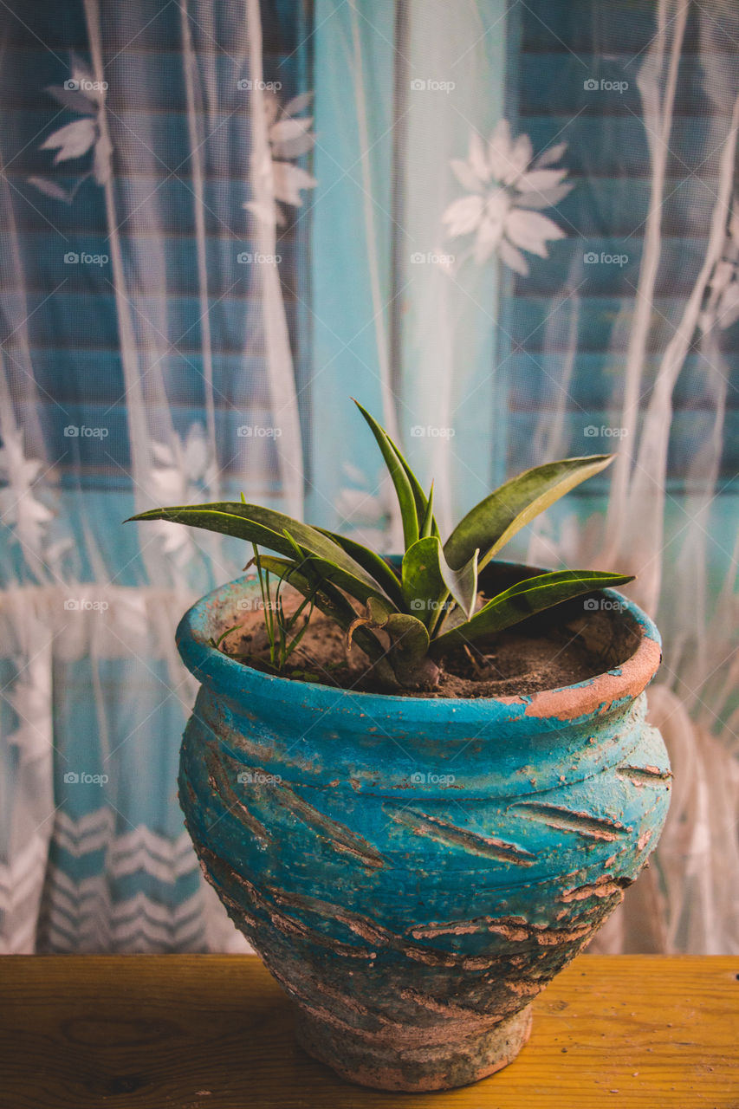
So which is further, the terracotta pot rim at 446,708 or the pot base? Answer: pot base
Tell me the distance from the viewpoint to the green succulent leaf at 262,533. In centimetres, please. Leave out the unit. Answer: 58.7
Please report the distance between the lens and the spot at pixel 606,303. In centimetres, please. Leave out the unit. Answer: 87.1
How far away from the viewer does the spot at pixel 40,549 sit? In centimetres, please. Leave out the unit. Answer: 90.2
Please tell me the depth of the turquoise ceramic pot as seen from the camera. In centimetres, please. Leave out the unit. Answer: 55.2
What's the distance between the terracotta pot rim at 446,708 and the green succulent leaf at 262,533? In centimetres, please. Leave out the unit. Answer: 13.0
